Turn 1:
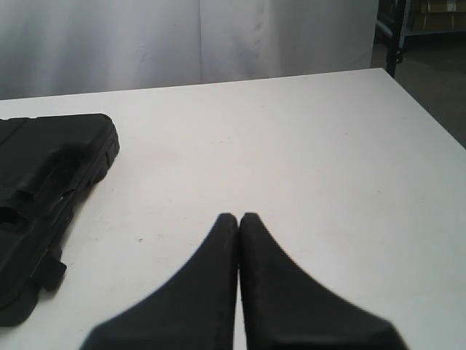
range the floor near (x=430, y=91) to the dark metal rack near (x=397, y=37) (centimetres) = 128.5
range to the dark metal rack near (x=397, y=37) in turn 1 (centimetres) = 84.9
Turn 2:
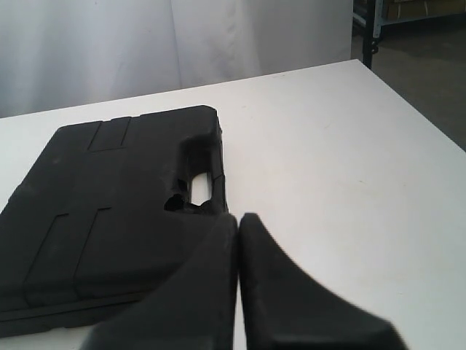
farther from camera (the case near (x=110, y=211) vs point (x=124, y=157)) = point (x=124, y=157)
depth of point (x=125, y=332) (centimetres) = 5.4
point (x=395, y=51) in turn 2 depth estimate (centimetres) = 228.2
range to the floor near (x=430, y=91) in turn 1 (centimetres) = 194.1
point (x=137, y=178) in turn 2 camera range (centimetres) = 35.3
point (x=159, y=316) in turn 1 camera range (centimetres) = 6.0
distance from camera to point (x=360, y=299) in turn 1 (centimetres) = 29.3
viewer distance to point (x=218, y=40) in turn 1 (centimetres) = 75.2
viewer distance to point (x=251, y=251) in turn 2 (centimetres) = 9.1
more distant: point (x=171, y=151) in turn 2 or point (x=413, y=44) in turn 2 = point (x=413, y=44) in turn 2
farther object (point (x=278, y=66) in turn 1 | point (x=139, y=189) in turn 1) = point (x=278, y=66) in turn 1
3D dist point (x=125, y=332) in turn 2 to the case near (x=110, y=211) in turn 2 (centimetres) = 27.8
